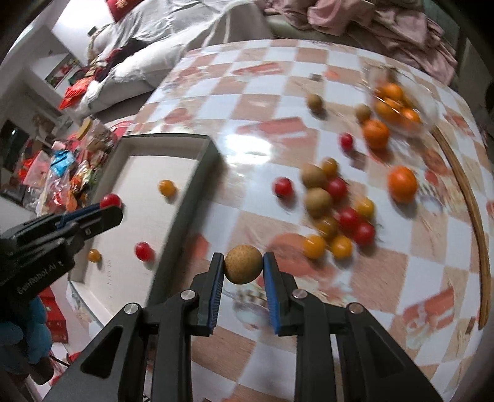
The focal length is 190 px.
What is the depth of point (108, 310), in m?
0.208
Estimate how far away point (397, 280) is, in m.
0.134
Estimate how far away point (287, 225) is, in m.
0.186
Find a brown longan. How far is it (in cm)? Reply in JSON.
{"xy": [243, 267], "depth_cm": 10.8}
